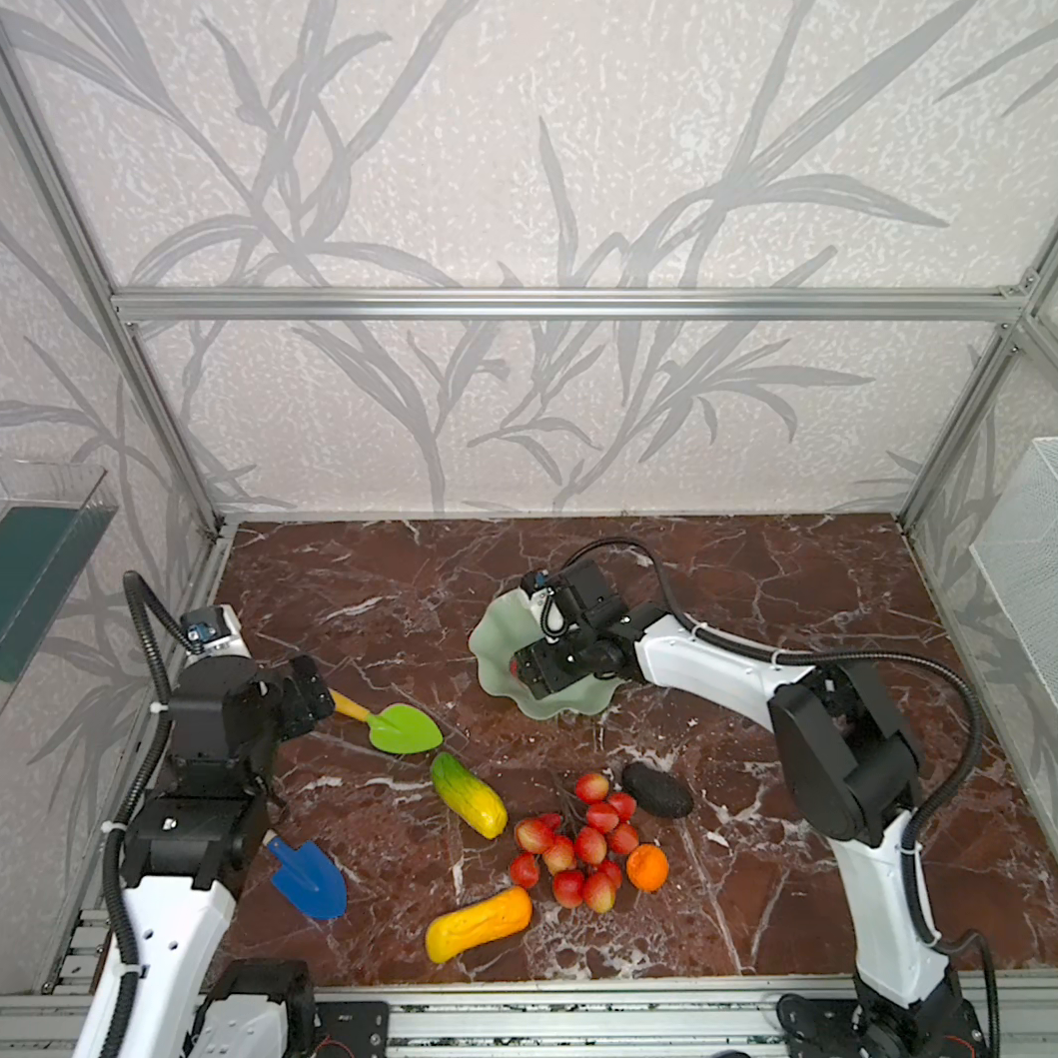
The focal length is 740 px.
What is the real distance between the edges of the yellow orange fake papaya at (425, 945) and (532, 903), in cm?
12.3
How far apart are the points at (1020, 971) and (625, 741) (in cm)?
49.8
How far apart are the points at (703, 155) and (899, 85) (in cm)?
21.2
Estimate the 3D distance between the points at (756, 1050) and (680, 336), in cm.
87.2
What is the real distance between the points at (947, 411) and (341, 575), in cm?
97.4
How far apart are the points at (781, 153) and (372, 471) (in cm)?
72.8
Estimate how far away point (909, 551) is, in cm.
123.1
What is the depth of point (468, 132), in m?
0.829
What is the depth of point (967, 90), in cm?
80.3
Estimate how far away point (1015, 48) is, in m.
0.771
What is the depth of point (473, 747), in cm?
97.3
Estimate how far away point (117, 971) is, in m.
0.456
